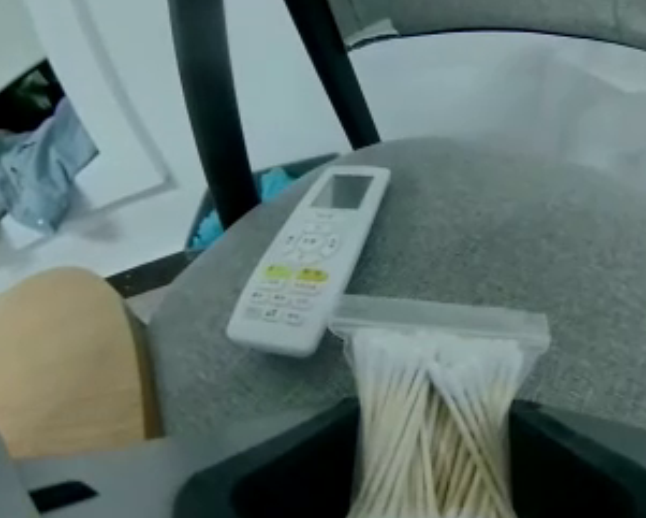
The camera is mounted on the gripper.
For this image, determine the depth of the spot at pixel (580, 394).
111 mm from the camera.
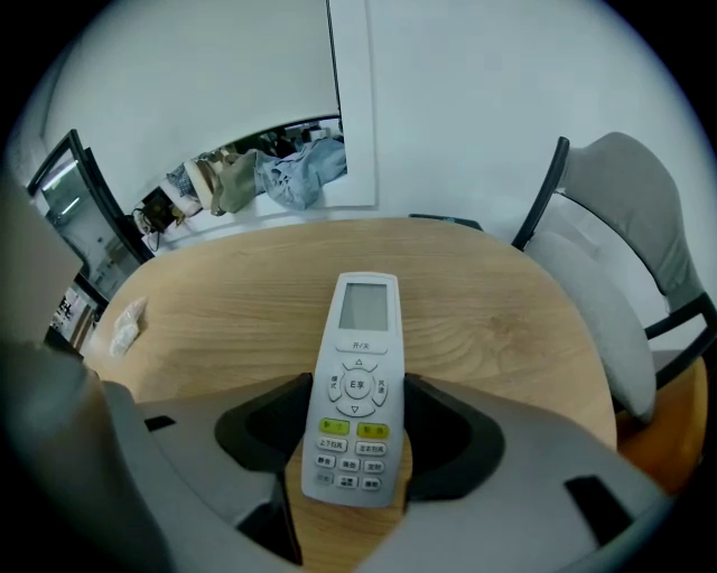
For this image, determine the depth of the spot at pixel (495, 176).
465 mm from the camera.
